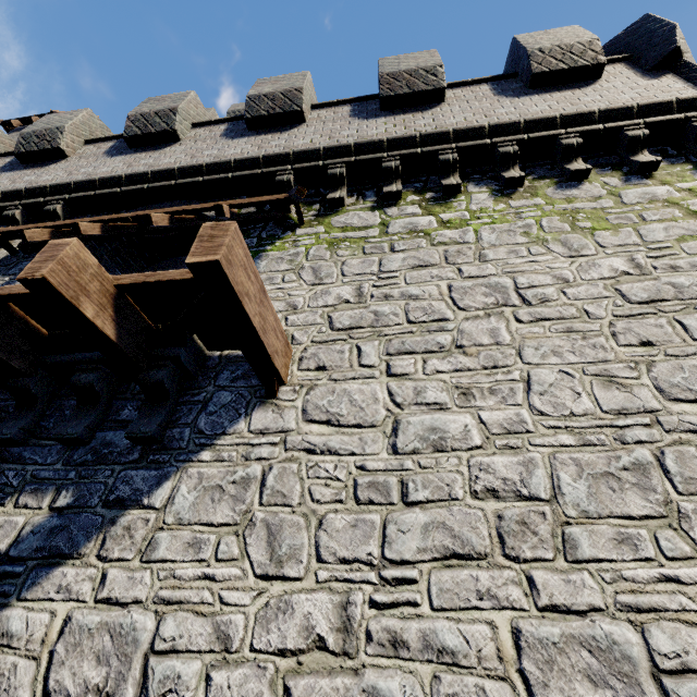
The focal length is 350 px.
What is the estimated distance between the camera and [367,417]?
3.62m

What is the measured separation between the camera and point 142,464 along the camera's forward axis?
144 inches

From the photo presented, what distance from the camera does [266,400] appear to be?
3.94m

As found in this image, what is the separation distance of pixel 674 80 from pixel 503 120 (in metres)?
3.22

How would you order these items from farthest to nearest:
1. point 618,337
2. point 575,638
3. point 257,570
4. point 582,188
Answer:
1. point 582,188
2. point 618,337
3. point 257,570
4. point 575,638

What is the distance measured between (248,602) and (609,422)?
138 inches

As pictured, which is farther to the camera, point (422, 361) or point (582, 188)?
point (582, 188)

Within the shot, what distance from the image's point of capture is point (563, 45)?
22.8ft

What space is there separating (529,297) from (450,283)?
0.98 metres

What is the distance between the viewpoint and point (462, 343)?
159 inches

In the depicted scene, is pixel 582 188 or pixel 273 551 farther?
pixel 582 188

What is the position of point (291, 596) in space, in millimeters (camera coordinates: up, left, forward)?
(-1962, 453, 2760)

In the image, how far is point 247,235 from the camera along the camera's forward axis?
20.0 feet

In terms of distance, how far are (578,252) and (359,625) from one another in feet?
16.3

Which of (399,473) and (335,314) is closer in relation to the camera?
(399,473)

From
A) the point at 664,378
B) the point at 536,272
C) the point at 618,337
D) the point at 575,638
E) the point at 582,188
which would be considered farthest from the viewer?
the point at 582,188

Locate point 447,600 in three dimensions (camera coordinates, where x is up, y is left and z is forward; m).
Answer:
(-1.88, -0.74, 2.60)

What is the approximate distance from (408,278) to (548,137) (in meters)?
3.87

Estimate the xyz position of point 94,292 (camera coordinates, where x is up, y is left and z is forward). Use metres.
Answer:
(0.53, 2.41, 3.30)

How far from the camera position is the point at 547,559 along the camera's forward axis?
2670 mm

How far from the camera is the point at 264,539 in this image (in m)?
3.04

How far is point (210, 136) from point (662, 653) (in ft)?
34.1

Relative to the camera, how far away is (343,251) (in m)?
5.44
